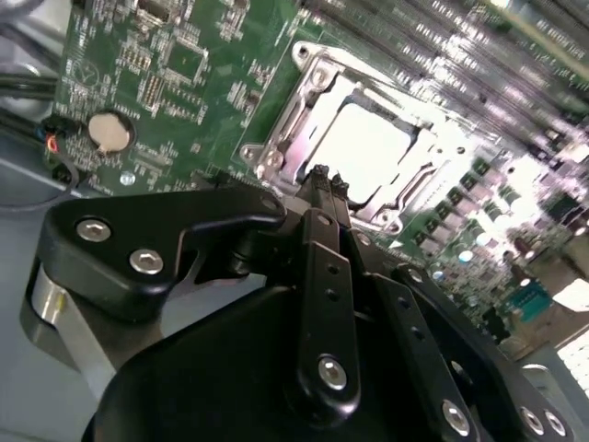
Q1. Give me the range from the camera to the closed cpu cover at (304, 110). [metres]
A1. 0.172 m

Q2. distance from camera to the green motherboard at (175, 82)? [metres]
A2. 0.172 m

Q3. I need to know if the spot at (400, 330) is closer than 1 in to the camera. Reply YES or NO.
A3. NO

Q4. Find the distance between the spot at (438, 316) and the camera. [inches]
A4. 4.1 in

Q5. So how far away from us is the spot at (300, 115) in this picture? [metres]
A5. 0.174 m

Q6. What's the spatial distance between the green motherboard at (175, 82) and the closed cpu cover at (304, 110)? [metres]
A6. 0.063 m

